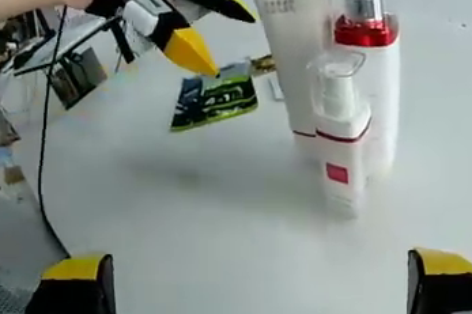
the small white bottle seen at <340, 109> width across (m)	0.030
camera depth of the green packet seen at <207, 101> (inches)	15.4
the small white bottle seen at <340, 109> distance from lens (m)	0.144
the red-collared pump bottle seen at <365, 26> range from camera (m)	0.151
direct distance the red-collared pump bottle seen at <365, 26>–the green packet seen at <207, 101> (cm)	27.4
